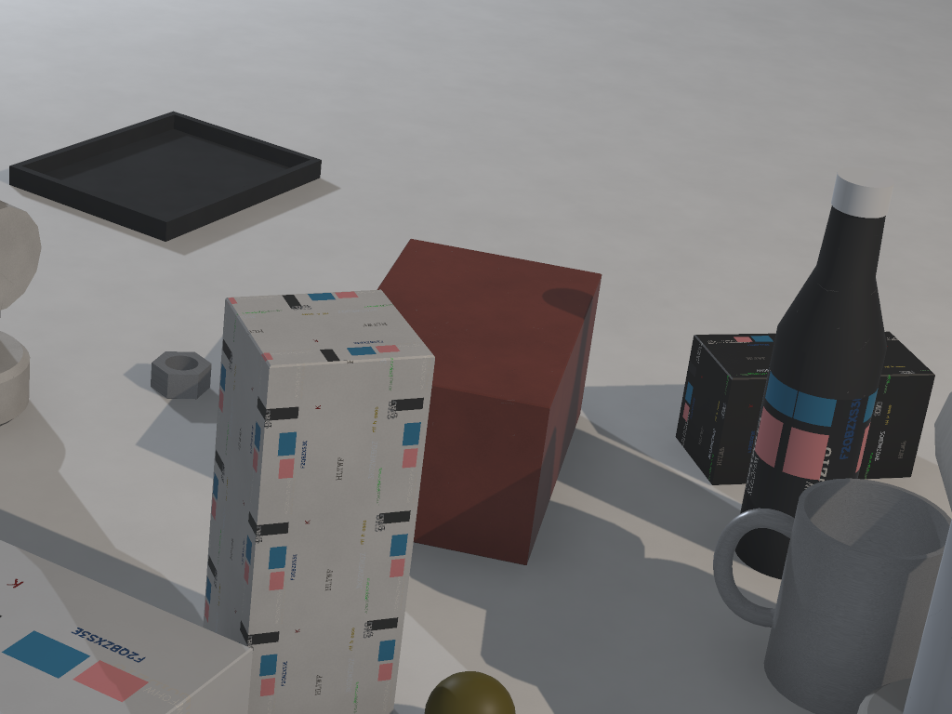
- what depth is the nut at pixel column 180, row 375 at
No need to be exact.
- 1214 millimetres
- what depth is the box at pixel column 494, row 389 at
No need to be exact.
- 1060 millimetres
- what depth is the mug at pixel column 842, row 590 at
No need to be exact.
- 963 millimetres
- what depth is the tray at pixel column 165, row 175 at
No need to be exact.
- 1555 millimetres
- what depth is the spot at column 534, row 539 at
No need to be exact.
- 1104 millimetres
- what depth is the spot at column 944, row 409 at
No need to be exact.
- 904 millimetres
